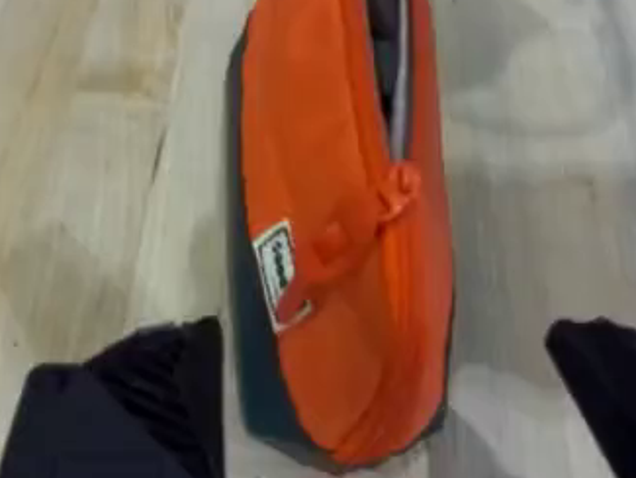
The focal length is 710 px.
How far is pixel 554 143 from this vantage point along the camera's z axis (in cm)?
38.1

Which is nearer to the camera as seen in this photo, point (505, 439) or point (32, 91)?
point (505, 439)

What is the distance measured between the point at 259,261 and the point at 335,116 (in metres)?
0.062

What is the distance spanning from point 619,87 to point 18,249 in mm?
324

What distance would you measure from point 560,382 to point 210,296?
150 mm

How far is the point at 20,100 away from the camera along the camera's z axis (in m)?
0.326

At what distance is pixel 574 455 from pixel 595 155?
0.160m

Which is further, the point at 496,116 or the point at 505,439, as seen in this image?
the point at 496,116

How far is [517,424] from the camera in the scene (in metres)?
0.294

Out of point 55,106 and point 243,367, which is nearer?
point 243,367

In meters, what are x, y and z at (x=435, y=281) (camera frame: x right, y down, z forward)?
(0.037, 0.014, 0.233)

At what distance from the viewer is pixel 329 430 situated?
23.9 cm

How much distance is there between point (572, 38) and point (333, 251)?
265 mm

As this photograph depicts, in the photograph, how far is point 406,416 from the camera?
0.760 feet

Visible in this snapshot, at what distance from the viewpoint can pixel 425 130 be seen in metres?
0.247

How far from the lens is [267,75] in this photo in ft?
0.916

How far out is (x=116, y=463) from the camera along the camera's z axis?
10.9cm

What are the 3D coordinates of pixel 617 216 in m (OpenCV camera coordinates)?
(0.142, -0.010, 0.364)

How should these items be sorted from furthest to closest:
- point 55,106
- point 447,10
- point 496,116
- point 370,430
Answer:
point 447,10, point 496,116, point 55,106, point 370,430

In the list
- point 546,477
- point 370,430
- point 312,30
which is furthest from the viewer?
point 546,477

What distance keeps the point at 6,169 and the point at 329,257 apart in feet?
0.534

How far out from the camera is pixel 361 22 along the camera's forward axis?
0.811 feet

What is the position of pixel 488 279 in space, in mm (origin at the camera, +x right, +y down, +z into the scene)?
(75, 18, 328)
